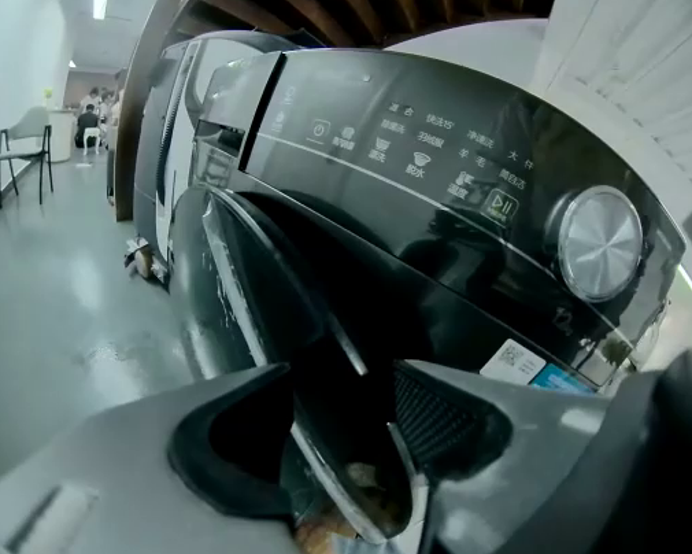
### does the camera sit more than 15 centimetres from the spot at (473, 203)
No.

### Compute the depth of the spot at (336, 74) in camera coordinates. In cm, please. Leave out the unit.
11.4

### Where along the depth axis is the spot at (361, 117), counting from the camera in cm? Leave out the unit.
11.6

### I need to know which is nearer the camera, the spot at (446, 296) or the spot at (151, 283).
spot at (446, 296)

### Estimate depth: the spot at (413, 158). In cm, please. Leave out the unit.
10.9

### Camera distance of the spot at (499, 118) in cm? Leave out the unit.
8.2

